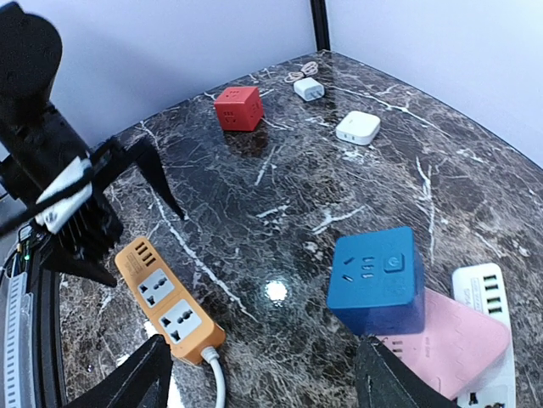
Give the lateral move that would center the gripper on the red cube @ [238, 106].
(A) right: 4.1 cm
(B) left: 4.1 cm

B

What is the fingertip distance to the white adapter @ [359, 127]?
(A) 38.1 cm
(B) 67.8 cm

A

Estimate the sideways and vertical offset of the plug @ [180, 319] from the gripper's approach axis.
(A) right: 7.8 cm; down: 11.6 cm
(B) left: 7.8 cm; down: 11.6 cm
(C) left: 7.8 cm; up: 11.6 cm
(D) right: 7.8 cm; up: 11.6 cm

B

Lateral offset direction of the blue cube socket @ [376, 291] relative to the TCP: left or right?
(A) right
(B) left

A

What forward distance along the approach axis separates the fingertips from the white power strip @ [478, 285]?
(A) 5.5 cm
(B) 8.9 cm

B

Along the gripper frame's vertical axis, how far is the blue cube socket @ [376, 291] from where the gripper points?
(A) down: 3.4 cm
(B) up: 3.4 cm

A

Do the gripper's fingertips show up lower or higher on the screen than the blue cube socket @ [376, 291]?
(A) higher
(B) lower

B

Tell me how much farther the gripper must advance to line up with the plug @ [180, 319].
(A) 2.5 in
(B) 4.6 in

B

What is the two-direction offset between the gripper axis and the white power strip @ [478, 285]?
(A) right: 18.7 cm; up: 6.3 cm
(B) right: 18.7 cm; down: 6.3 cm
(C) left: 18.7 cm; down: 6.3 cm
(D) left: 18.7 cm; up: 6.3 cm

B

